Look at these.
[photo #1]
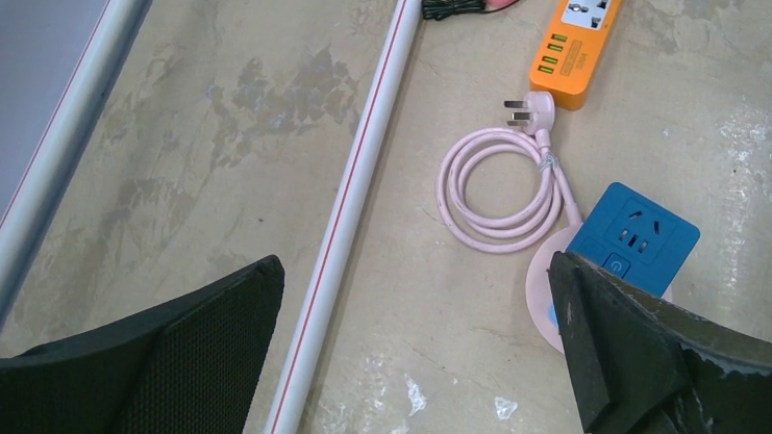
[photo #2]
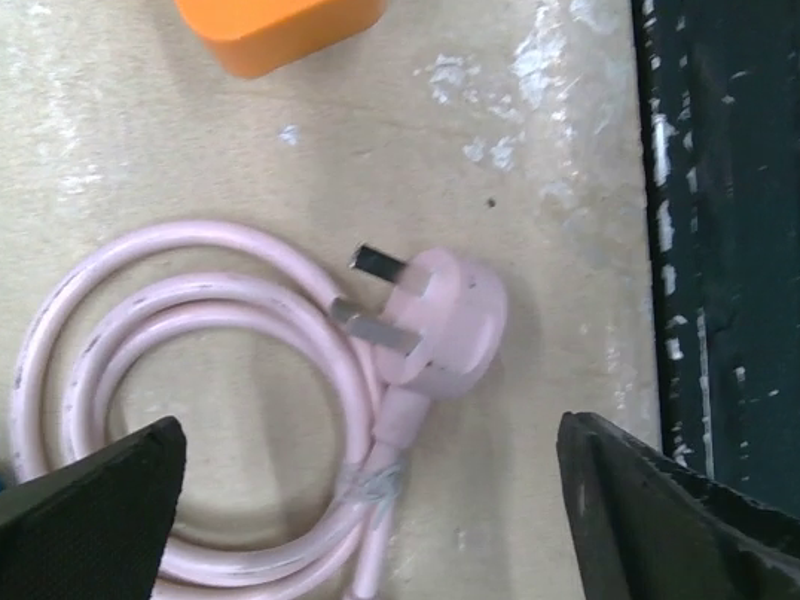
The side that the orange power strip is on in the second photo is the left.
